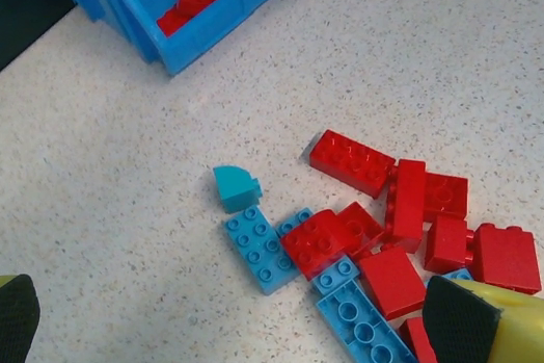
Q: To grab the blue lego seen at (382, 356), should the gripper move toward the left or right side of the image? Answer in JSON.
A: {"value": "right"}
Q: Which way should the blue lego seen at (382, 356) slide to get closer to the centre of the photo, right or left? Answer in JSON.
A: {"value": "left"}
